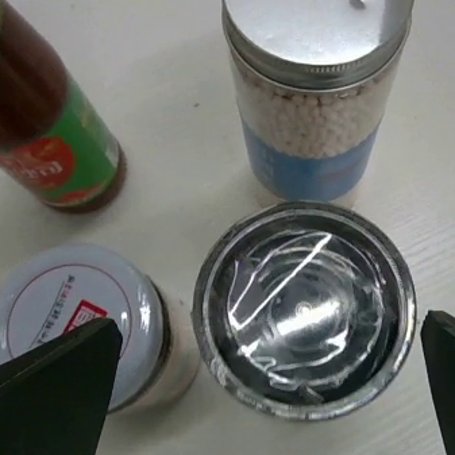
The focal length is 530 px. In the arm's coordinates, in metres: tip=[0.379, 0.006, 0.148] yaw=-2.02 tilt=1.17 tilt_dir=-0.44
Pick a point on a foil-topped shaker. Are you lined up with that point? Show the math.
Foil-topped shaker: pixel (301, 309)
Going straight down, the gripper lands at: (269, 327)
Offset right in the picture: about 0.010 m
Offset up in the picture: about 0.005 m
Picture right, in the arm's axes = (cos(yaw), sin(yaw)) = (cos(-2.02), sin(-2.02)) = (-0.434, -0.901)
Picture up, in the arm's axes = (-sin(yaw), cos(yaw)) = (0.901, -0.434)
Move = offset right * picture right + offset up * picture up = 0.010 * (-0.434, -0.901) + 0.005 * (0.901, -0.434) = (0.000, -0.011) m
New position = tip + move = (0.379, 0.006) + (0.000, -0.011) = (0.379, -0.005) m
Length of the move = sqrt(0.000^2 + (-0.011)^2) = 0.011 m
Lined up (within 0.02 m)? 0.011 < 0.02, so yes
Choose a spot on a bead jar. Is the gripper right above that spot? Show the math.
Bead jar: pixel (315, 64)
Going straight down, the gripper lands at: (269, 327)
Offset right in the picture: about 0.015 m
Offset up in the picture: about 0.072 m
Picture right, in the arm's axes = (cos(yaw), sin(yaw)) = (cos(-2.02), sin(-2.02)) = (-0.434, -0.901)
Picture up, in the arm's axes = (-sin(yaw), cos(yaw)) = (0.901, -0.434)
Move = offset right * picture right + offset up * picture up = 0.015 * (-0.434, -0.901) + 0.072 * (0.901, -0.434) = (0.058, -0.045) m
New position = tip + move = (0.379, 0.006) + (0.058, -0.045) = (0.437, -0.039) m
Length of the move = sqrt(0.058^2 + (-0.045)^2) = 0.073 m
Lined up (within 0.02 m)? 0.073 >= 0.02, so no
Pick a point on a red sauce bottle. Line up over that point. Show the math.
Red sauce bottle: pixel (0, 77)
Going straight down, the gripper lands at: (269, 327)
Offset right in the picture: about -0.097 m
Offset up in the picture: about 0.094 m
Picture right, in the arm's axes = (cos(yaw), sin(yaw)) = (cos(-2.02), sin(-2.02)) = (-0.434, -0.901)
Picture up, in the arm's axes = (-sin(yaw), cos(yaw)) = (0.901, -0.434)
Move = offset right * picture right + offset up * picture up = -0.097 * (-0.434, -0.901) + 0.094 * (0.901, -0.434) = (0.127, 0.047) m
New position = tip + move = (0.379, 0.006) + (0.127, 0.047) = (0.506, 0.053) m
Length of the move = sqrt(0.127^2 + 0.047^2) = 0.135 m
Lined up to begin with (within 0.02 m)? 0.135 >= 0.02, so no
